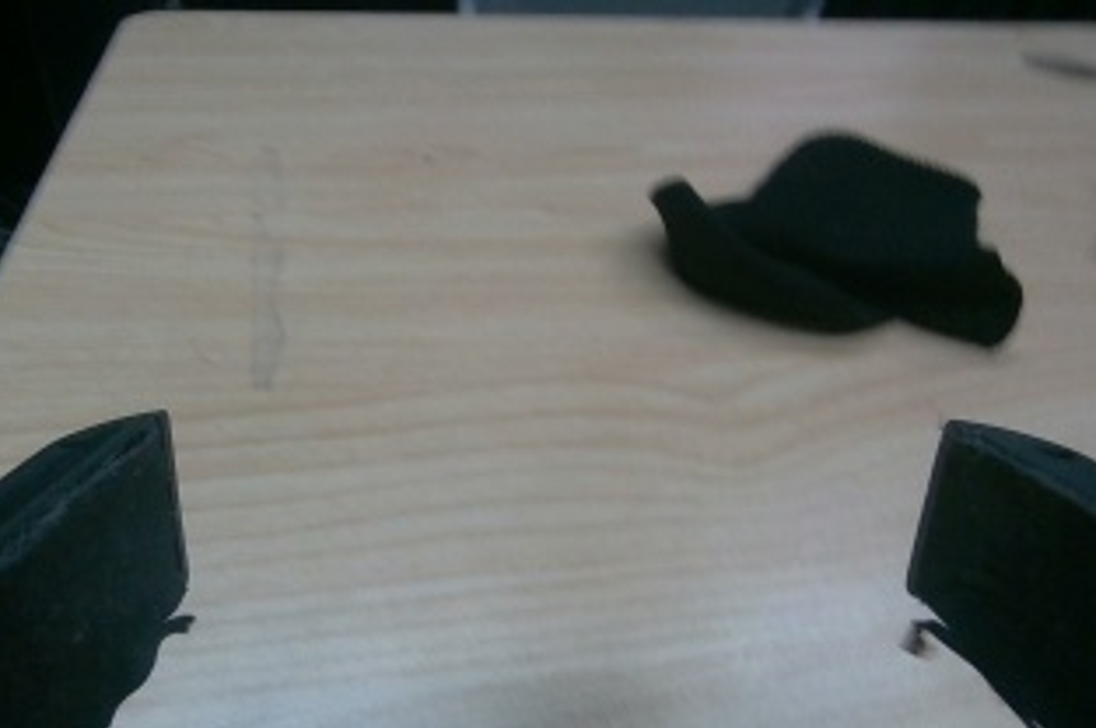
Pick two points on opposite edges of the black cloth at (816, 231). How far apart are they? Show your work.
Physical size ~ 10.0 cm
Edges: (665, 219), (982, 245)
Size in pixels = sqrt((982 - 665)**2 + (245 - 219)**2) = 318 px
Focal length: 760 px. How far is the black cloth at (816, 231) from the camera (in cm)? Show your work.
Depth = focal length * physical size / size in pixels = 760 * 10.0 / 318 = 23.9 cm
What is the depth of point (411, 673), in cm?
14.3
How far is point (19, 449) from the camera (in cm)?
18.0
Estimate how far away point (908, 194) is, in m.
0.271
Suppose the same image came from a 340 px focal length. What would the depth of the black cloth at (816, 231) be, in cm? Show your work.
Depth = focal length * physical size / size in pixels = 340 * 10.0 / 318 = 10.7 cm
